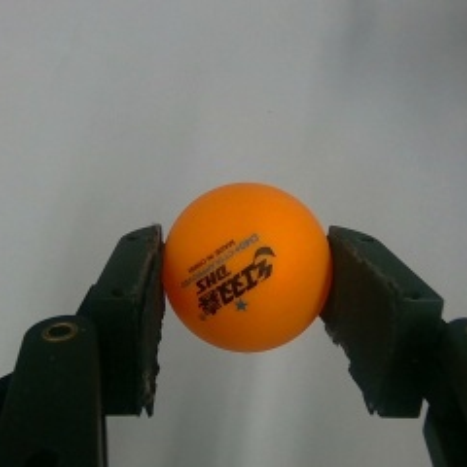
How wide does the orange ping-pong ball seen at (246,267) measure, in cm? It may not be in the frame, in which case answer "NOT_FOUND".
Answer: That'd be about 3.3 centimeters.
